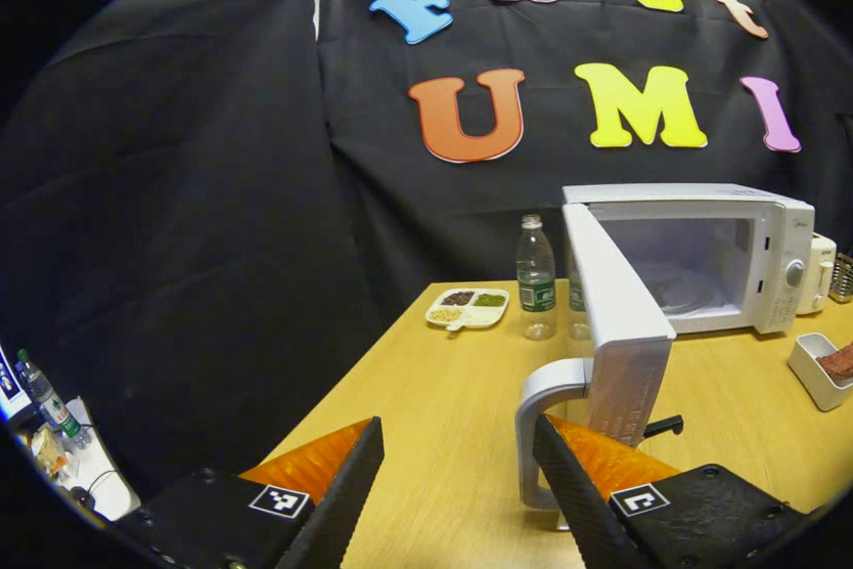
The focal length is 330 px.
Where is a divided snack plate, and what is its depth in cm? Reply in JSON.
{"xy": [465, 315], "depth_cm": 59.6}
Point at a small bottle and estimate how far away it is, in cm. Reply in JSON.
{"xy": [534, 259], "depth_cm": 46.9}
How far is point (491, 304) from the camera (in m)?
0.626
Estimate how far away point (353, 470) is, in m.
0.096
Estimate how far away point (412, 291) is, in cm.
88.1
